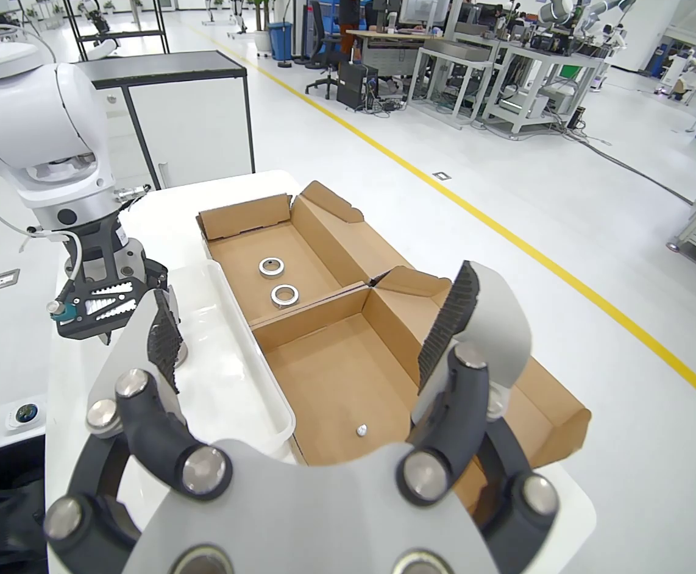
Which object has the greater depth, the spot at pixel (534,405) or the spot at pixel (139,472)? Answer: spot at pixel (534,405)
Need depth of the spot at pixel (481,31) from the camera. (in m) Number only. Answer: 3.49
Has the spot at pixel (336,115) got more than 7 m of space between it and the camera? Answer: No
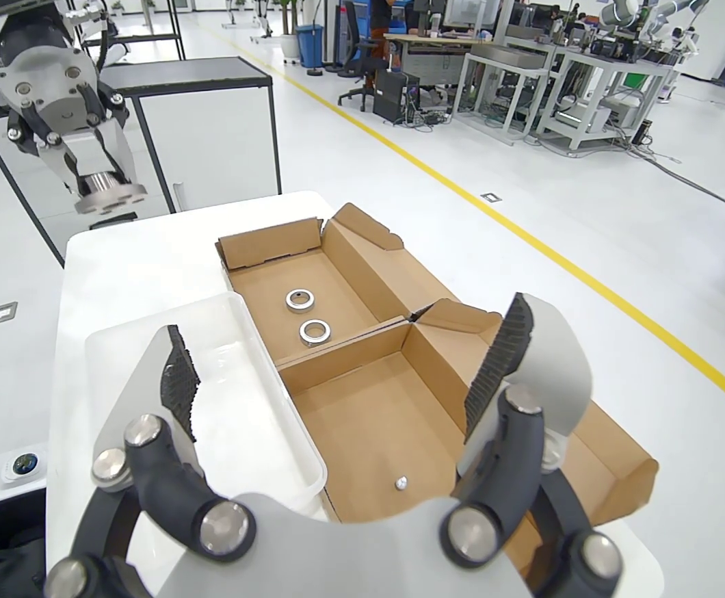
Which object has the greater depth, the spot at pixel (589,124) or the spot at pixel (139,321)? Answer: spot at pixel (589,124)
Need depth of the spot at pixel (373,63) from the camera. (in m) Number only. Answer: 3.83
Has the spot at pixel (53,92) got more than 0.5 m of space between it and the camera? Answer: No
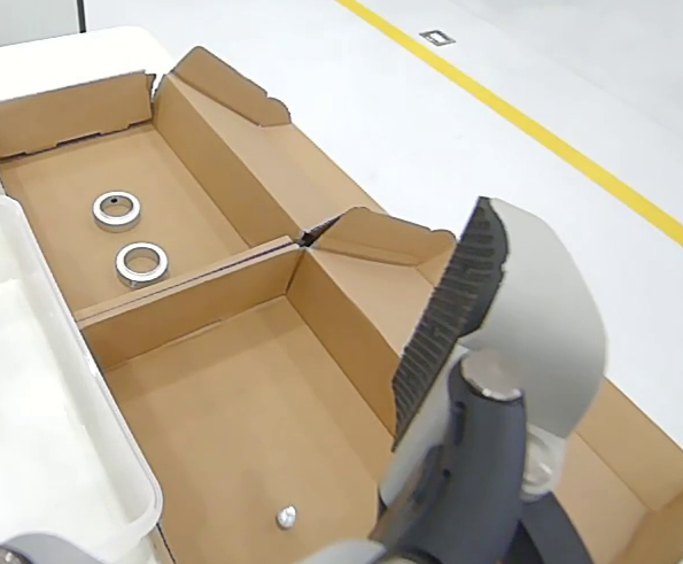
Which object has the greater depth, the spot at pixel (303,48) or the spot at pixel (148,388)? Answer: spot at pixel (303,48)
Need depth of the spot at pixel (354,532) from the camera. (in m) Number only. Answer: 0.43
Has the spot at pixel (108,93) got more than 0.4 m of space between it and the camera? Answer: Yes
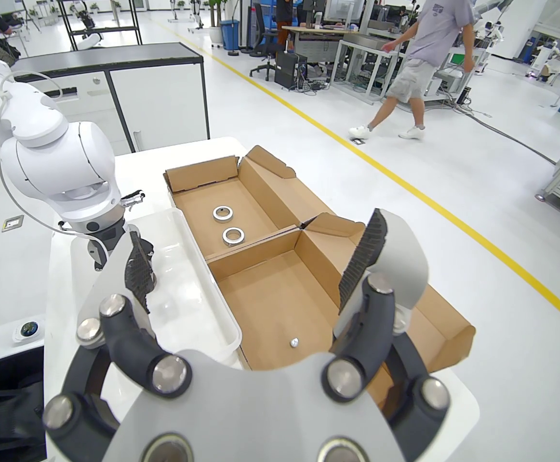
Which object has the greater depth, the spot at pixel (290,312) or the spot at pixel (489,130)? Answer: spot at pixel (489,130)
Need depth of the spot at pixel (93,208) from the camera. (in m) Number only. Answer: 0.28
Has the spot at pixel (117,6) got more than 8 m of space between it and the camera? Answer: No
